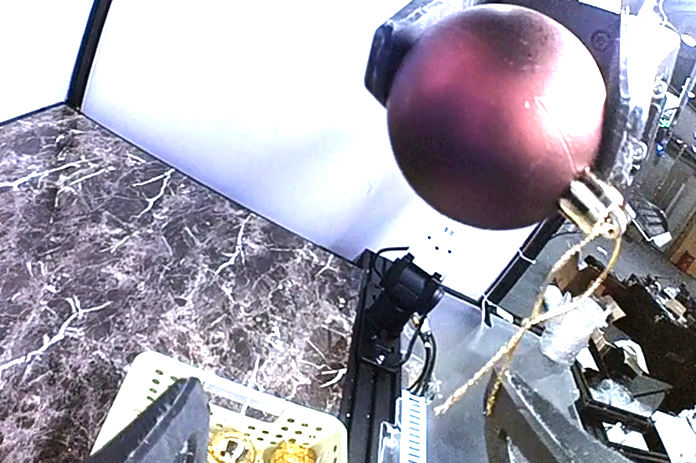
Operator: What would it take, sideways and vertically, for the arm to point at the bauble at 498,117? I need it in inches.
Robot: Right by 0.9 inches; up by 2.7 inches.
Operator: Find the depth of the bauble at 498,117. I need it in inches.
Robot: 2.6 inches.
